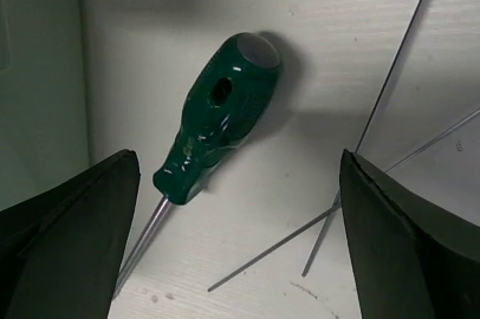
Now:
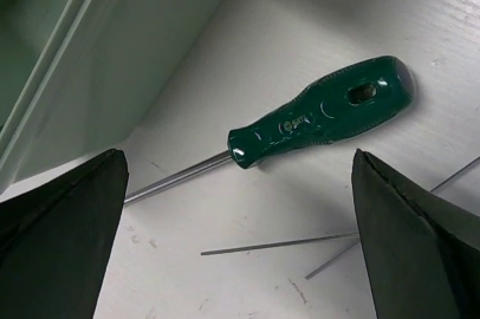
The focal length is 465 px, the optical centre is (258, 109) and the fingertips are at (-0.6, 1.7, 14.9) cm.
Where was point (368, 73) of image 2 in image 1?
[219, 67]
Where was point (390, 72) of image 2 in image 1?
[237, 56]
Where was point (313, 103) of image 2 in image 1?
[194, 120]
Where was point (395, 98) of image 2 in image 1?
[259, 77]
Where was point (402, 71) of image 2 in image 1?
[252, 46]
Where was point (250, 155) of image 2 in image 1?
[176, 192]
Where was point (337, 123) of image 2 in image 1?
[219, 129]
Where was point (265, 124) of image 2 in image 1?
[175, 155]
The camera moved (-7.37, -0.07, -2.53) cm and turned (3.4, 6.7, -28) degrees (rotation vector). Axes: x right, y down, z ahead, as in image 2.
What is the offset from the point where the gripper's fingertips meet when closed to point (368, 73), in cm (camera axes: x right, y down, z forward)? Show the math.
Same point in image 1: (219, 67)
Lens distortion: small
Corrected for the turn = (219, 67) rotated by (-3.4, -6.7, 28) degrees = (184, 67)
Shift in x = 184 − 368 = -184 px
Pixels from centre = 184 − 258 = -74 px
Depth = (focal length × move right − pixels from centre × move ahead) ÷ shift = (465 × (-7.37) − (-74) × (-2.53)) ÷ (-184) = (-3427.05 − 187.22) ÷ (-184) = -3614.27 ÷ (-184) = 19.6 cm
Right of the camera = (x − centre x) × depth ÷ focal length = (368 − 258) × 19.6 ÷ 465 = 4.6 cm
Down from the camera = (y − centre y) × depth ÷ focal length = (73 − 109) × 19.6 ÷ 465 = -1.5 cm
Offset = (right, down, depth) − fingertips = (4.6, -1.5, 19.6) − (-0.6, 1.7, 14.9) = (5.2, -3.2, 4.7) cm
Would the fingertips close on that exact spot? no
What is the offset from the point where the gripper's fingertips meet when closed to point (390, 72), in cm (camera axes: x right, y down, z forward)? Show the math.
Same point in image 1: (237, 56)
Lens distortion: small
Corrected for the turn = (237, 56) rotated by (-3.4, -6.7, 28) degrees = (205, 66)
Shift in x = 205 − 390 = -185 px
Pixels from centre = 205 − 258 = -53 px
Depth = (focal length × move right − pixels from centre × move ahead) ÷ shift = (465 × (-7.37) − (-53) × (-2.53)) ÷ (-185) = (-3427.05 − 134.09) ÷ (-185) = -3561.14 ÷ (-185) = 19.2 cm
Right of the camera = (x − centre x) × depth ÷ focal length = (390 − 258) × 19.2 ÷ 465 = 5.5 cm
Down from the camera = (y − centre y) × depth ÷ focal length = (72 − 109) × 19.2 ÷ 465 = -1.5 cm
Offset = (right, down, depth) − fingertips = (5.5, -1.5, 19.2) − (-0.6, 1.7, 14.9) = (6.1, -3.2, 4.3) cm
Would the fingertips close on that exact spot? no
